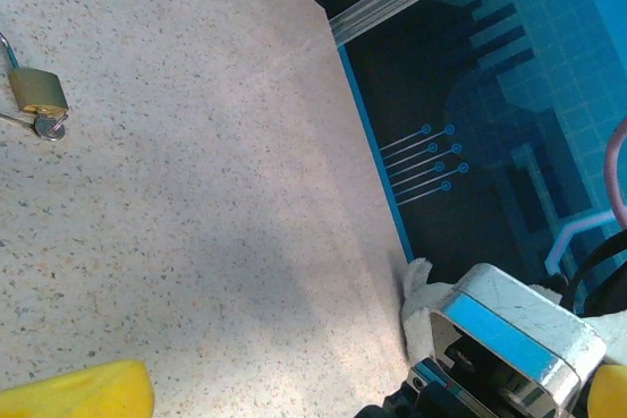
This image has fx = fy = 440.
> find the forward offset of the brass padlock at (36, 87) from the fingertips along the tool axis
7.7 inches forward.
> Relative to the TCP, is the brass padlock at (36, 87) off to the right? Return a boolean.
false
